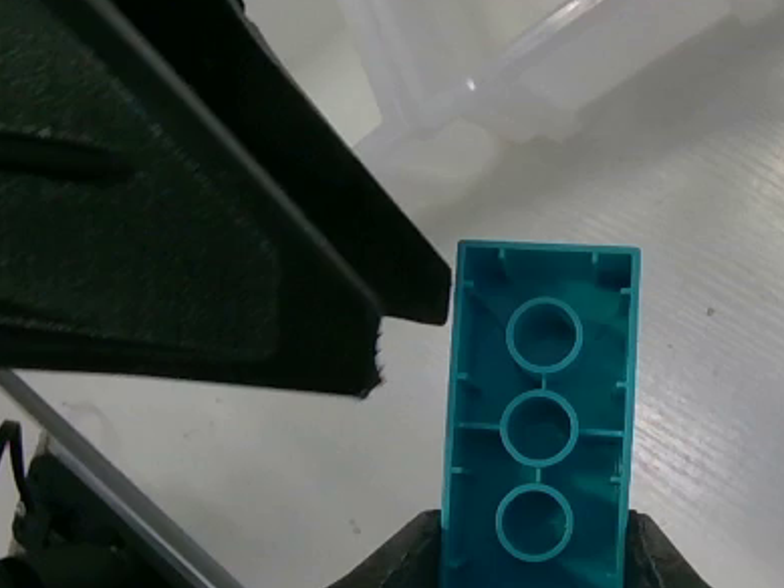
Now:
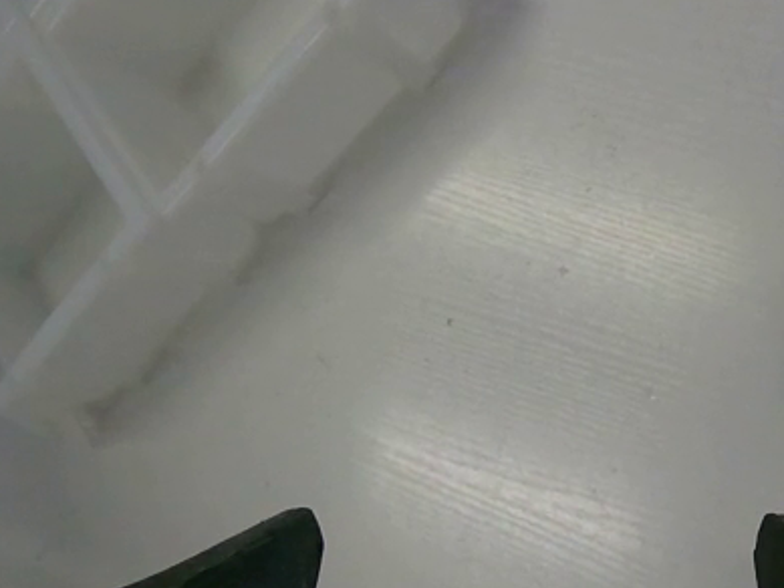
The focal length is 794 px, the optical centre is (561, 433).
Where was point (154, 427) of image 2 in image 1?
hidden
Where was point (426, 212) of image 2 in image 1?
[714, 175]
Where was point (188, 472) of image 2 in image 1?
hidden
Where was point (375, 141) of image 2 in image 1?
[672, 74]
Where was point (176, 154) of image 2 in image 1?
[441, 43]
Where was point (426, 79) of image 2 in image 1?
[758, 12]
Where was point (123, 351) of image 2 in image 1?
hidden
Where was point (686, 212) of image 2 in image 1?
out of view
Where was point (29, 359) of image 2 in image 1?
hidden
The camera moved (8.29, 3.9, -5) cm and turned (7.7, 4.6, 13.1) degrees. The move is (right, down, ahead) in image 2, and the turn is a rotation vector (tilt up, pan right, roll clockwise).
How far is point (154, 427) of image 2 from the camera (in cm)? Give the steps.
Match in image 1: hidden, so can't triangulate
Depth by eye ≈ 45.8 cm
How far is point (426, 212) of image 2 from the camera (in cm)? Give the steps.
Match in image 1: (714, 175)
Lens distortion: small
Corrected for the turn = (714, 175) rotated by (-7.7, -4.6, -13.1) degrees = (597, 270)
Parallax in x = 597 − 426 = 171 px
Pixels from centre = 597 − 561 = 36 px
Depth = (focal length × move right − pixels from centre × move ahead) ÷ parallax = (794 × 8.29 − 36 × (-5)) ÷ 171 = (6582.26 − (-180)) ÷ 171 = 6762.26 ÷ 171 = 39.5 cm
